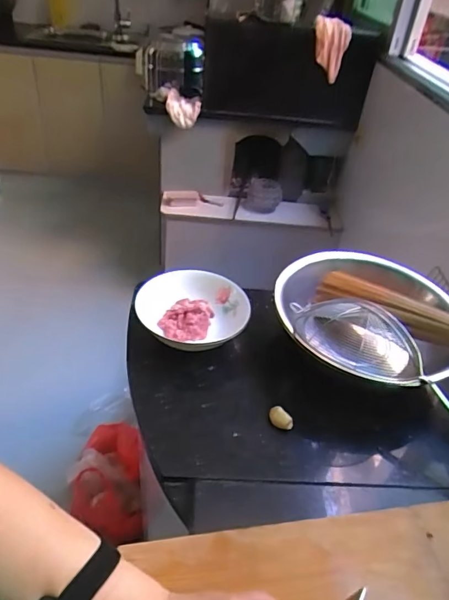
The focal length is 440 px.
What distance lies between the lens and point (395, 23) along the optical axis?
133.9 cm

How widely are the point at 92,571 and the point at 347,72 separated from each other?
1.573m

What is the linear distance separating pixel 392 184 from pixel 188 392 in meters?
1.379

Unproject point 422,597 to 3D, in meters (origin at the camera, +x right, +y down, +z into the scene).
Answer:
(0.189, 0.284, 0.422)

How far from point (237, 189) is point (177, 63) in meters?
0.522

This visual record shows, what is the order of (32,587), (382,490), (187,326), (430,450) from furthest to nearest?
(187,326) > (430,450) > (382,490) > (32,587)

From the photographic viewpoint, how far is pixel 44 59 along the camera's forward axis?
223.1cm

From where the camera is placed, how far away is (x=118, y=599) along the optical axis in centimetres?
33.6

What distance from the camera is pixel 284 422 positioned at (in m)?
0.574

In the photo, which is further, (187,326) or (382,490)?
(187,326)

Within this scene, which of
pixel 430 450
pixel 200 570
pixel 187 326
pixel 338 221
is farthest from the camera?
pixel 338 221

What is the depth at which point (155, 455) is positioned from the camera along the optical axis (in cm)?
53.6

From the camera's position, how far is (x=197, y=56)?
1.624m

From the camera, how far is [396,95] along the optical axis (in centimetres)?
146.9

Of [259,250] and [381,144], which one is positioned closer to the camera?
[381,144]

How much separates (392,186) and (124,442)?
1.312m

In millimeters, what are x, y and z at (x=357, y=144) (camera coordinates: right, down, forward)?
(493, -577, 1640)

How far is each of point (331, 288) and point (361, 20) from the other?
3.777 ft

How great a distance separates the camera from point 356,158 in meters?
1.674

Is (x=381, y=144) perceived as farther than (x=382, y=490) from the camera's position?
Yes

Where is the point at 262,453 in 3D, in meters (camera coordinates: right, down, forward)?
(0.047, 0.190, 0.548)

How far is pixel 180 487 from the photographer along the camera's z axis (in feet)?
1.693

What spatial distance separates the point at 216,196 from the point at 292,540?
59.72 inches
